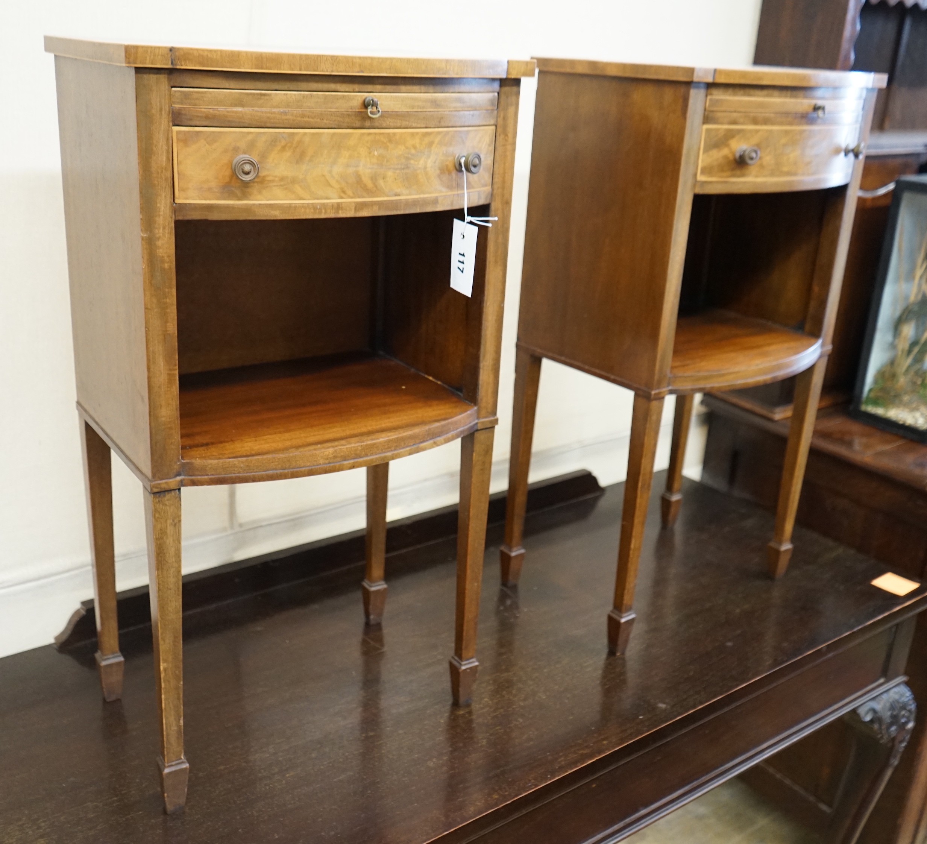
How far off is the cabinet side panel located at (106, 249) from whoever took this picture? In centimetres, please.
about 139.9 cm

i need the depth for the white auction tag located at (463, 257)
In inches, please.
about 59.5 in

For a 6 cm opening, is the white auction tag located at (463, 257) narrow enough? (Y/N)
Y

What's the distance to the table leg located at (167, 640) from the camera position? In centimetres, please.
about 143.0 cm

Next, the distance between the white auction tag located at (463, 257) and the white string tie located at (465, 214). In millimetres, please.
about 54 mm

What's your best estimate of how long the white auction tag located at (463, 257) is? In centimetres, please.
about 7.0 cm

